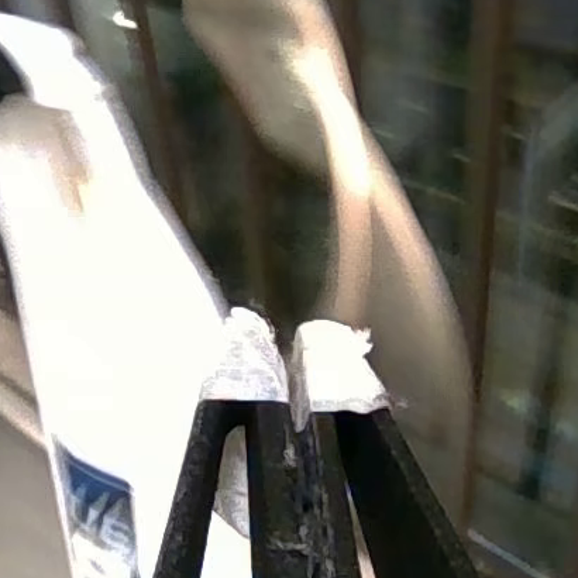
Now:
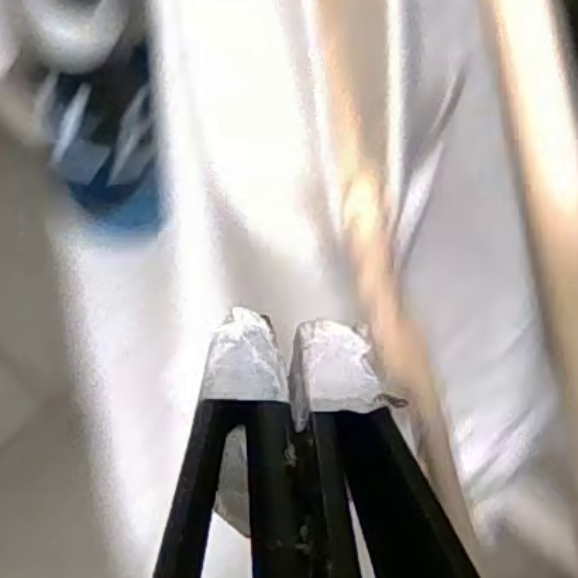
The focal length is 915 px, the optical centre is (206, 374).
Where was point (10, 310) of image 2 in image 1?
out of view
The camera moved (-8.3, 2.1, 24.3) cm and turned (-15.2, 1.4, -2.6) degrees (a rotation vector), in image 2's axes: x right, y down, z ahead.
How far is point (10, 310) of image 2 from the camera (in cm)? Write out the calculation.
Same point in image 1: out of view, so can't triangulate
Depth by eye ≈ 138.8 cm
